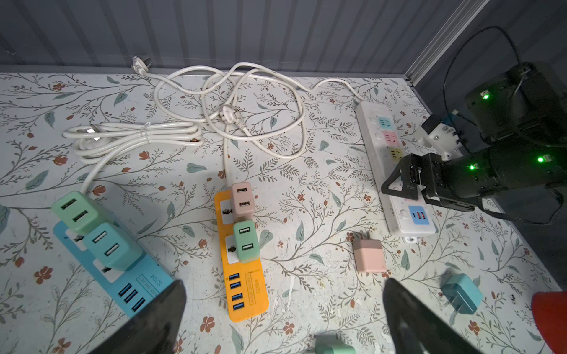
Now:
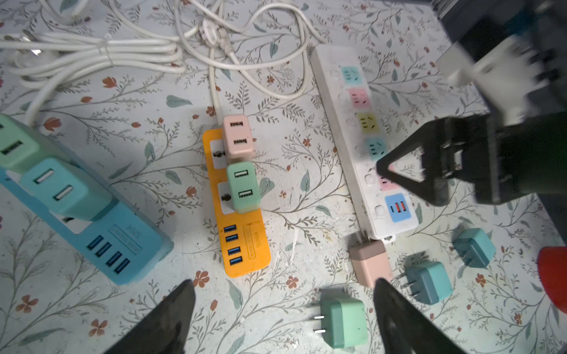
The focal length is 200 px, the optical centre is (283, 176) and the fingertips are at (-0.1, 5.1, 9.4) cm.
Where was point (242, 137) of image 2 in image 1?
[246, 200]
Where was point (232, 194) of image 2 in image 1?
[236, 247]
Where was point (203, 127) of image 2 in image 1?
[215, 188]
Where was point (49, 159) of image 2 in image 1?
[104, 223]
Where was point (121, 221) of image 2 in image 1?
[147, 271]
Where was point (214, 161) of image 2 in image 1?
[223, 218]
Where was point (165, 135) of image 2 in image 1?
[184, 195]
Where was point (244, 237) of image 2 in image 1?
[245, 284]
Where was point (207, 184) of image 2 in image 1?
[216, 236]
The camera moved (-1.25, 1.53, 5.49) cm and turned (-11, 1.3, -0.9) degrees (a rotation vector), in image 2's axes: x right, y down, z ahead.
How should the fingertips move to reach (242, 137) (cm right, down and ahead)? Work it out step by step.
In image 1: (246, 200)
Lens distortion: small, but non-square pixels can throw off triangulation
Depth ≈ 19.8 cm
Right of the camera ≈ -4.1 cm
Down from the camera ≈ -3.7 cm
Offset = (right, down, depth) - fingertips = (-4.1, -3.7, 19.8) - (-0.1, 5.1, 9.4) = (-4.0, -8.8, 10.4) cm
Would closing now pinch that exact spot? no
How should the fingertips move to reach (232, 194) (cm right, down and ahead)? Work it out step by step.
In image 1: (236, 247)
Lens distortion: small, but non-square pixels can throw off triangulation
Depth ≈ 18.0 cm
Right of the camera ≈ -4.7 cm
Down from the camera ≈ 1.5 cm
Offset = (right, down, depth) - fingertips = (-4.7, 1.5, 18.0) - (-0.1, 5.1, 9.4) = (-4.6, -3.6, 8.6) cm
Would closing now pinch that exact spot? no
